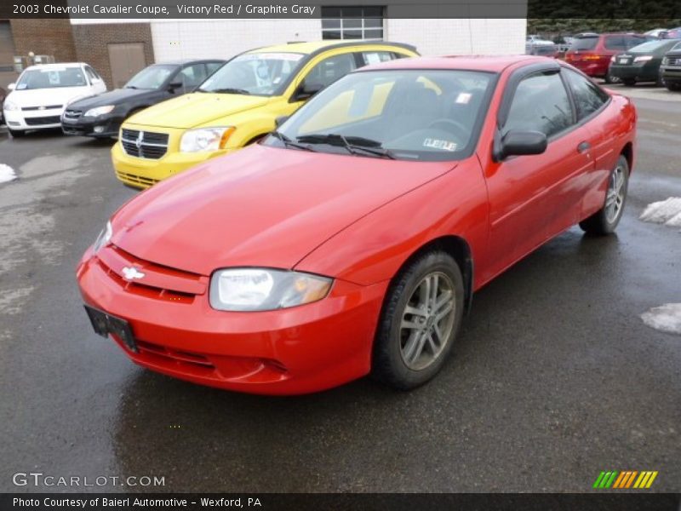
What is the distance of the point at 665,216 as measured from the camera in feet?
18.5

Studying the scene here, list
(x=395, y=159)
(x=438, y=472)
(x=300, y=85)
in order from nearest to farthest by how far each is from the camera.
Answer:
1. (x=438, y=472)
2. (x=395, y=159)
3. (x=300, y=85)

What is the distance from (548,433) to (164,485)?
1.66m

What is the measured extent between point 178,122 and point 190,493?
181 inches

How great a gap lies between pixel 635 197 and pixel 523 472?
4893 mm

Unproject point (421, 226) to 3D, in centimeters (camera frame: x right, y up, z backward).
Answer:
(38, 13, -287)

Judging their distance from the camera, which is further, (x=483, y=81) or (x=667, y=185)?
(x=667, y=185)

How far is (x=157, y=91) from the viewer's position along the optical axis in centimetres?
1145

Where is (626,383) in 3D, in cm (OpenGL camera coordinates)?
(143, -64, -305)

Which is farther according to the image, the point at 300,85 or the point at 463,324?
the point at 300,85

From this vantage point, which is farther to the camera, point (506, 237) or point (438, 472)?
point (506, 237)

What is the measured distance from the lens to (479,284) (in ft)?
11.3

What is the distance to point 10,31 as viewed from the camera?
82.2ft

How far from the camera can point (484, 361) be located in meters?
3.31

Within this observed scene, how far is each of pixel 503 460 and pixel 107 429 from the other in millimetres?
1786

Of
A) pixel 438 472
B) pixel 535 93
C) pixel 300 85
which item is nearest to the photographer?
pixel 438 472

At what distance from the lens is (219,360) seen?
253cm

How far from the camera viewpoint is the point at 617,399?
2920 millimetres

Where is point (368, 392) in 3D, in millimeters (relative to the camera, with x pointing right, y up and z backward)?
(139, -685, -3051)

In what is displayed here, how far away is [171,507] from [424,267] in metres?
1.49

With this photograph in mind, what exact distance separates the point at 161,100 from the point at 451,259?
9712 millimetres

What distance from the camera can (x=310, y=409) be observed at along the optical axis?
9.65 ft

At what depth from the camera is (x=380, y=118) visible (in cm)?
383
